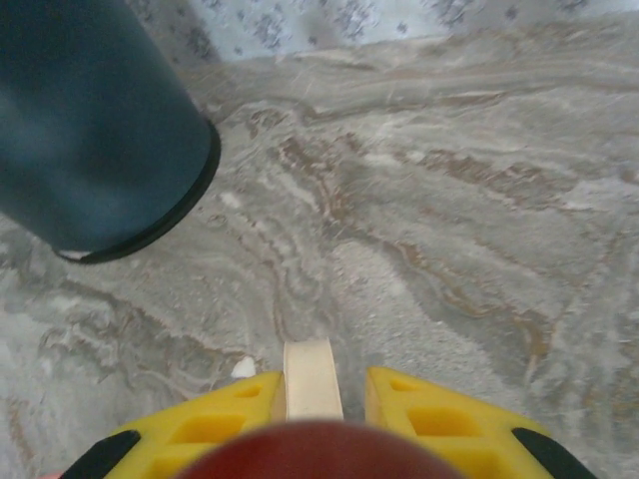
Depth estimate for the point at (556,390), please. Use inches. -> Depth: 8.8 inches.
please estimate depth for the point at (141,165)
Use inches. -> I'd say 14.1 inches.
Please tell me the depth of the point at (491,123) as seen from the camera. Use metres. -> Depth: 0.351 metres.
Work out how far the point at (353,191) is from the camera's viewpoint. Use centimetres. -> Somewhere near 35.6 centimetres.
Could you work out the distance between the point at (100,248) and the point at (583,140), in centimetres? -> Around 45.3 centimetres.
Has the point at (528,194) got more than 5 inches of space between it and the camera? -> yes
